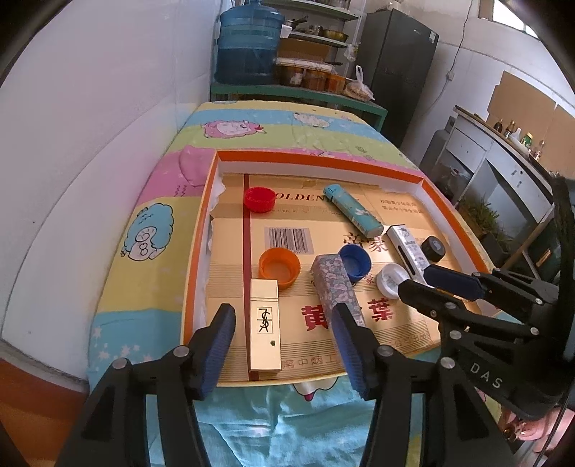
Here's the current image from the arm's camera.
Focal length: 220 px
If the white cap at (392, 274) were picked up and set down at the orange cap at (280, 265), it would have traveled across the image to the left.
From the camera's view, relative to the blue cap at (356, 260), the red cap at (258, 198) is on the left.
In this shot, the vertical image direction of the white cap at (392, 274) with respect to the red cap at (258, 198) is down.
